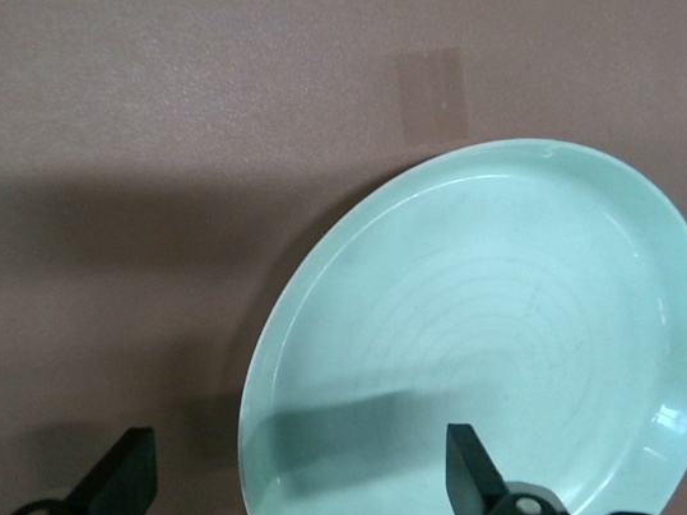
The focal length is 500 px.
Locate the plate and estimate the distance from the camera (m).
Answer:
(481,347), 0.181 m

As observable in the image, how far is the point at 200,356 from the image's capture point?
0.152 m

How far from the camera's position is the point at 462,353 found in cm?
17.9

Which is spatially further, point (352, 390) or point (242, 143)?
point (352, 390)

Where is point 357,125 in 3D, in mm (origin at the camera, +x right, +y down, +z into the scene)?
(4, -41, 152)

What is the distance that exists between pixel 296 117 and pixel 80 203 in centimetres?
6.5

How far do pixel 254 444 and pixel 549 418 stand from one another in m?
0.117

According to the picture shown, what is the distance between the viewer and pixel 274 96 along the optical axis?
0.143 meters

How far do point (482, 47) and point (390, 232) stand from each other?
0.219 feet

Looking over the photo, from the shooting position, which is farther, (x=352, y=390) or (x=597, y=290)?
(x=597, y=290)

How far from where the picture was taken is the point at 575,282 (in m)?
0.187

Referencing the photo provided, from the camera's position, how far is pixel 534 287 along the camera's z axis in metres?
0.182

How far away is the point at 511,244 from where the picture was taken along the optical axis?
17.5 centimetres

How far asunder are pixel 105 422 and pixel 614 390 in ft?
0.627

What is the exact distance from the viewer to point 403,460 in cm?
18.0

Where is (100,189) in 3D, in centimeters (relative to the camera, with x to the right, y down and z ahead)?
(-6.7, -1.9, 13.4)

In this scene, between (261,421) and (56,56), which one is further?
(261,421)

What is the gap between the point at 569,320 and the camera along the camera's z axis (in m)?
0.190
